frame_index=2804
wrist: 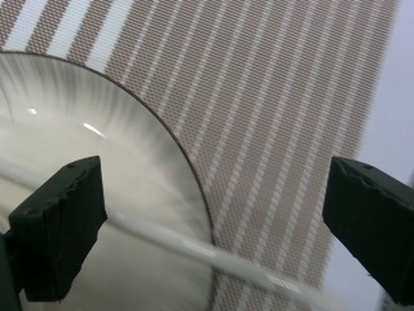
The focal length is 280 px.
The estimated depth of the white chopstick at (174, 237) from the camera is fourteen centimetres.
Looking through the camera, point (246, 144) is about sixteen centimetres away.
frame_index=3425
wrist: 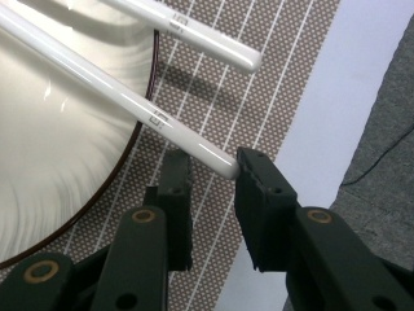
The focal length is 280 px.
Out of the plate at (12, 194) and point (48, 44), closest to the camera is point (48, 44).
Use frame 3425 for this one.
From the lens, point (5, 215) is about eleven centimetres away.
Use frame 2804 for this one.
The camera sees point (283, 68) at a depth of seventeen centimetres.
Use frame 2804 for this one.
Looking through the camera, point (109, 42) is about sixteen centimetres away.
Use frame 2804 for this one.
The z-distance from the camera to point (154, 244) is fourteen centimetres.
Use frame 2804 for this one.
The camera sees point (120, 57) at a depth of sixteen centimetres.
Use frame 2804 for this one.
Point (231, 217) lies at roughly fifteen centimetres from the camera.
